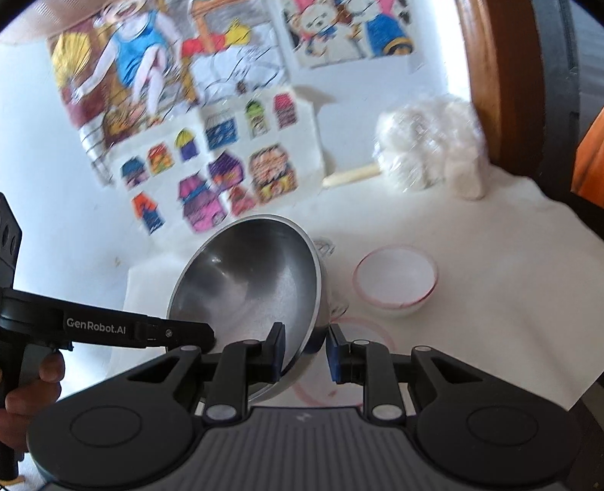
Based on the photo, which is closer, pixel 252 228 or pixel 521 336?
pixel 252 228

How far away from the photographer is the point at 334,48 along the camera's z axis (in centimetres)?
41.6

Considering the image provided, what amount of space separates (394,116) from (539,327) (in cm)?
36.5

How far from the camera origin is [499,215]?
35.9 centimetres

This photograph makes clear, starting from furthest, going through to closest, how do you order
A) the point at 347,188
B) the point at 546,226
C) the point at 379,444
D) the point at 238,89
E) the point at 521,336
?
the point at 347,188 > the point at 238,89 > the point at 546,226 > the point at 521,336 > the point at 379,444

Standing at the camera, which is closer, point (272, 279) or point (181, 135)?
point (272, 279)

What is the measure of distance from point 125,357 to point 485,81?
78.7 centimetres

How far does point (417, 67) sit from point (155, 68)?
0.50 metres

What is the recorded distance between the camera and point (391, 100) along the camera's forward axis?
1.632 feet

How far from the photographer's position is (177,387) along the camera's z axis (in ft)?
0.20

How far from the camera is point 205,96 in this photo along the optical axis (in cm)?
40.2

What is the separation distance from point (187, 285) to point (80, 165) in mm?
406

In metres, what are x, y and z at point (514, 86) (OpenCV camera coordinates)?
(0.439, -0.340, 0.392)

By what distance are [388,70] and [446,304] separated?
452 mm

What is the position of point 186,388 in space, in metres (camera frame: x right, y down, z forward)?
(-0.032, 0.038, 0.065)

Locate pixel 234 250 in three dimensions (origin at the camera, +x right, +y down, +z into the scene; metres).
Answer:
(-0.047, 0.003, 0.194)

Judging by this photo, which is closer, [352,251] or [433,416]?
[433,416]

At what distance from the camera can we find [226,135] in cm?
44.9

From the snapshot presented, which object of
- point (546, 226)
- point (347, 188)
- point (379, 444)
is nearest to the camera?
point (379, 444)

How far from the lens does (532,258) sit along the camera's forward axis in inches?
10.86

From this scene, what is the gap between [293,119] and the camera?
1.539 ft

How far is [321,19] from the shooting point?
381 mm

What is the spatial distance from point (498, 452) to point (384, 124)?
0.47 m
